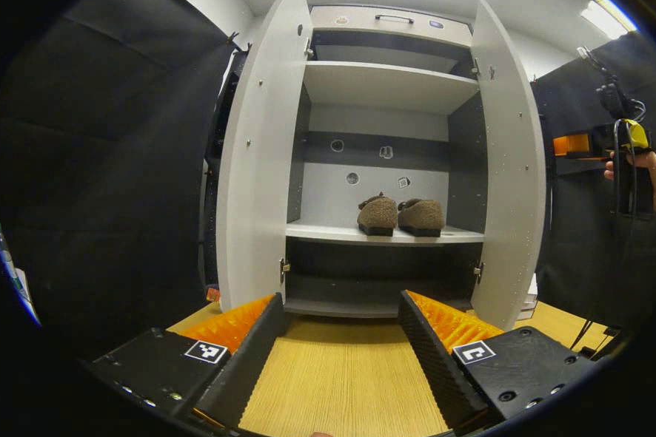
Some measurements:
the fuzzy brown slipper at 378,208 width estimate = 7cm.
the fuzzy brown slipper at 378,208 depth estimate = 46cm.
